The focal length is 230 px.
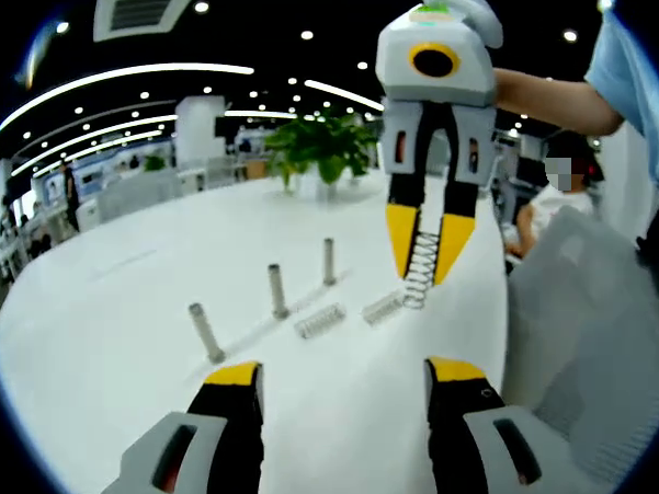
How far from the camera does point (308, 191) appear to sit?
729 mm

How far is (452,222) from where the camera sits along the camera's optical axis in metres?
0.13

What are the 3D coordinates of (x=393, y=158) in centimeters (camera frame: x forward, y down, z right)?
(14.5, -6.0, 4.2)

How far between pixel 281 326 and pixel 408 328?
12.7 cm

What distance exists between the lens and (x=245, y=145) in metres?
4.98

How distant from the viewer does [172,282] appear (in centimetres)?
28.4

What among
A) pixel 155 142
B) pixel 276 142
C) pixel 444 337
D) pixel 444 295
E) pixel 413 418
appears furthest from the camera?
pixel 155 142

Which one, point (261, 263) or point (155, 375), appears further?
point (261, 263)

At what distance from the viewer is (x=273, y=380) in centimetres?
15.9

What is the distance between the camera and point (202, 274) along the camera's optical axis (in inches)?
12.05

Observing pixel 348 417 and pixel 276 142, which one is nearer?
pixel 348 417

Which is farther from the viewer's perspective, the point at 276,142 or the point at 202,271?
the point at 276,142

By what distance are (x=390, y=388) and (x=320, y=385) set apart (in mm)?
55

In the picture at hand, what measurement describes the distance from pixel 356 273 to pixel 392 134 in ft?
0.67

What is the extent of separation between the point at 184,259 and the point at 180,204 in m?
0.57

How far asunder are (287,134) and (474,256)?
0.62 metres

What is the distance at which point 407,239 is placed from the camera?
5.50 inches

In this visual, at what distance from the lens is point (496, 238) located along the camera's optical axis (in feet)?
1.48

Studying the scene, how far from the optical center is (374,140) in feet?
2.13

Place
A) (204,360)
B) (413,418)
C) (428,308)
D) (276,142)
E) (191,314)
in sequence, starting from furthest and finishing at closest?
1. (276,142)
2. (428,308)
3. (204,360)
4. (191,314)
5. (413,418)

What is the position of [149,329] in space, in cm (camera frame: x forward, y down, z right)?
(19.3, 9.0, -20.5)

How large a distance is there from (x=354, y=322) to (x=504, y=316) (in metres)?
0.18

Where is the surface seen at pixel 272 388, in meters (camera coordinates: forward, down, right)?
(0.152, 0.108, -0.045)
